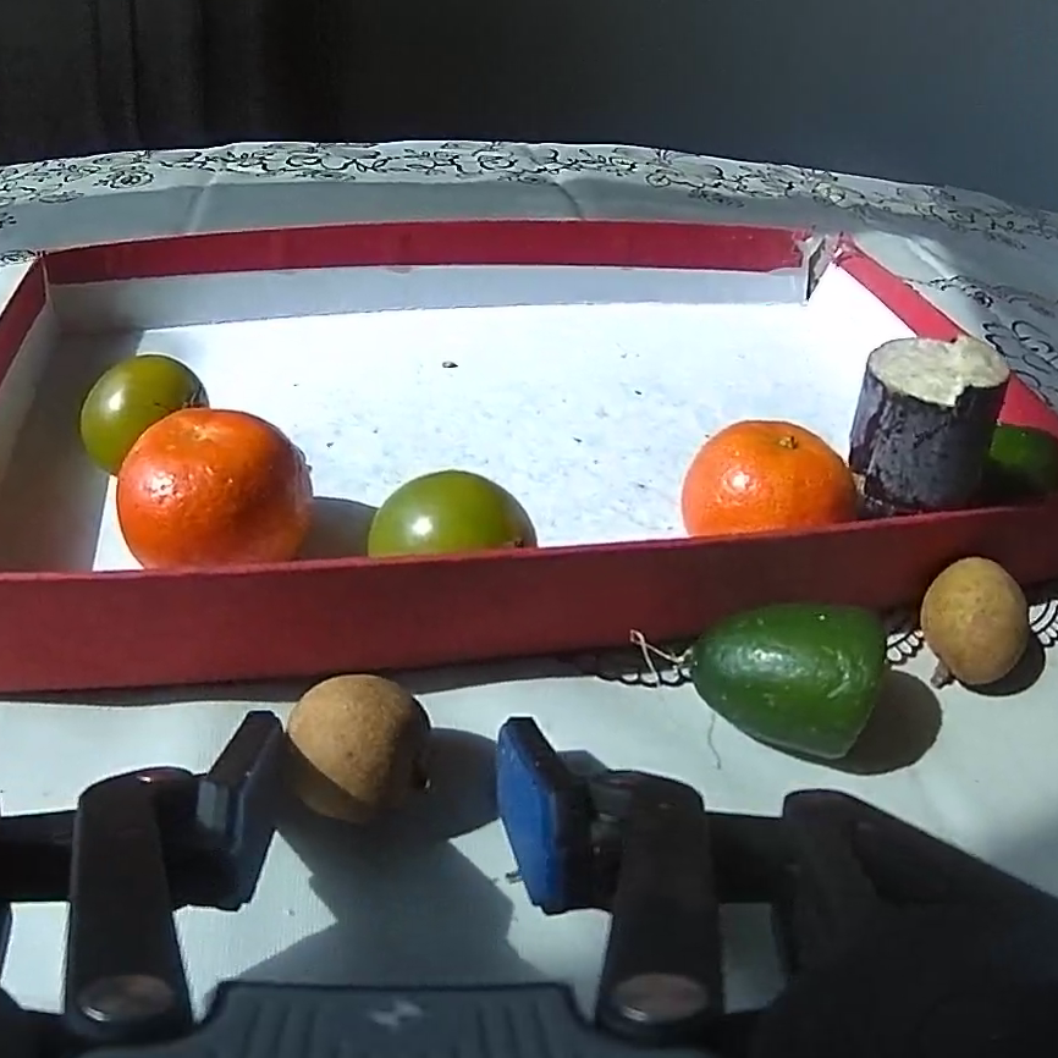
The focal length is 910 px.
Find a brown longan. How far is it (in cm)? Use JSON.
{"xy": [359, 745], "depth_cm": 14.2}
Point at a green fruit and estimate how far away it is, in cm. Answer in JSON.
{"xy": [1028, 462], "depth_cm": 20.7}
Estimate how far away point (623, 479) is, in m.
0.248
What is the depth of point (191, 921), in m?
0.138
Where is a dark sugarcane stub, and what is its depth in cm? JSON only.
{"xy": [924, 428], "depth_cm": 17.1}
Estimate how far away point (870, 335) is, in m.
0.315
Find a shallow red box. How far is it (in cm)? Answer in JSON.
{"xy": [225, 617], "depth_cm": 16.6}
